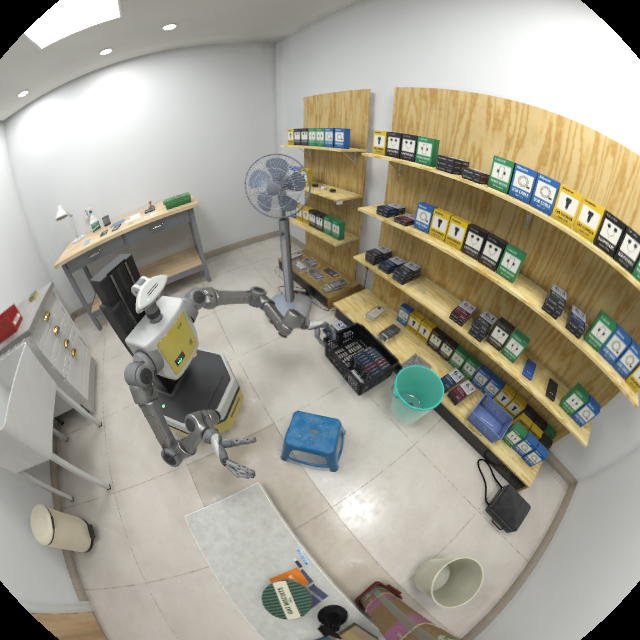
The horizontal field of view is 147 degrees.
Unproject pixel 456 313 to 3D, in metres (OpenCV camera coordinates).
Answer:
(0.731, -0.035, 1.196)

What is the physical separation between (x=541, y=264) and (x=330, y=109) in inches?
71.10

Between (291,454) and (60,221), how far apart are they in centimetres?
309.2

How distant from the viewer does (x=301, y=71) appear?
1.512 meters

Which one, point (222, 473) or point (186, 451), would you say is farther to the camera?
point (222, 473)

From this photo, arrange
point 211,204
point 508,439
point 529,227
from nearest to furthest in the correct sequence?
1. point 529,227
2. point 508,439
3. point 211,204

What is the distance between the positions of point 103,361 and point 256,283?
5.595ft

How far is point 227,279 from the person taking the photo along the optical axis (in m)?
2.480

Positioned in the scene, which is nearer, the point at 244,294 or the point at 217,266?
the point at 244,294

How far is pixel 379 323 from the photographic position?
71.96 inches

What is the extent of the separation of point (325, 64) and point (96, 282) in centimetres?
225.7

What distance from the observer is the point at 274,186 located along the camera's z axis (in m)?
1.287

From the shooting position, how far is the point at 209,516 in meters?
0.867

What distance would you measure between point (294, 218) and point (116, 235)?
1.674 m

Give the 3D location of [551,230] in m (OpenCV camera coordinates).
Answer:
(1.054, -0.408, 0.730)

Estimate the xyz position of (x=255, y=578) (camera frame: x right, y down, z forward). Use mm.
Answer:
(-291, 1166, 656)

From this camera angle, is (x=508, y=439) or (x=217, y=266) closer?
(x=508, y=439)

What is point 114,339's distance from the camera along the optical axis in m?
1.817

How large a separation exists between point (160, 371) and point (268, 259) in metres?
2.079

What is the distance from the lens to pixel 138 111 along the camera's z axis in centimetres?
132.3

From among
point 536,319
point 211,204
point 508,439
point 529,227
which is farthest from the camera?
point 211,204

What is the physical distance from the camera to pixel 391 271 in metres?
1.539

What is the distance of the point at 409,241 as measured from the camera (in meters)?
1.525
